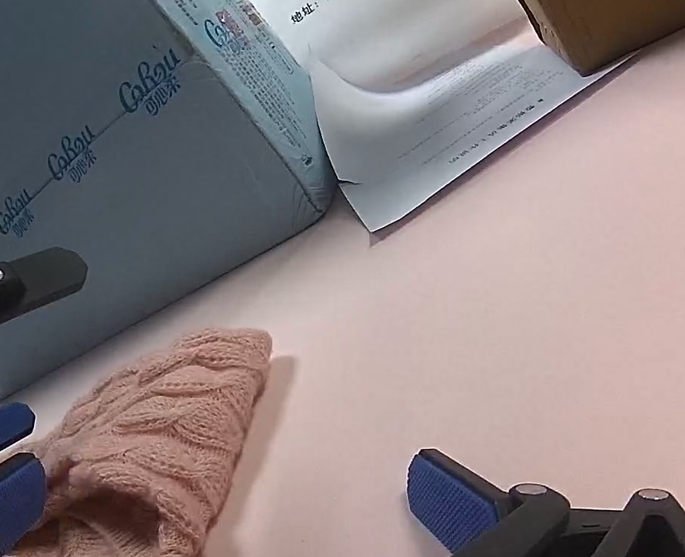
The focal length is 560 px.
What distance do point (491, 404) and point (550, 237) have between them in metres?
0.084

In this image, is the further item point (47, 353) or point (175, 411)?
point (47, 353)

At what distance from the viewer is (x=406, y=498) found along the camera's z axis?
0.156 meters

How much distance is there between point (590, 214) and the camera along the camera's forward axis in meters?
0.213

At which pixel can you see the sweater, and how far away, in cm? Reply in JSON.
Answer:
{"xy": [159, 430], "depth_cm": 20.4}

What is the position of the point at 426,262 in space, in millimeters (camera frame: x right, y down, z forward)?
(39, -7, 261)

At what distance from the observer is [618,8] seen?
28.9cm

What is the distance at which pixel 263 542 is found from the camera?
17.0cm

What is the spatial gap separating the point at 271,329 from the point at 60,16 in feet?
0.828

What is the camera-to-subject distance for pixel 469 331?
8.02 inches

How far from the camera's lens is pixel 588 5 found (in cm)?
29.2

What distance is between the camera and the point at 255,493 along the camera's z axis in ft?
0.637

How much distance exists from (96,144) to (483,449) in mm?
336

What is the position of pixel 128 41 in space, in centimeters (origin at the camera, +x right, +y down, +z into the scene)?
(-13.1, -15.7, 32.5)

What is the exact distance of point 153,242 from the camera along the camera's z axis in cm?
41.2

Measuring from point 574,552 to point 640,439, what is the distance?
0.187ft

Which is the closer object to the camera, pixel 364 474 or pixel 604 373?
pixel 604 373
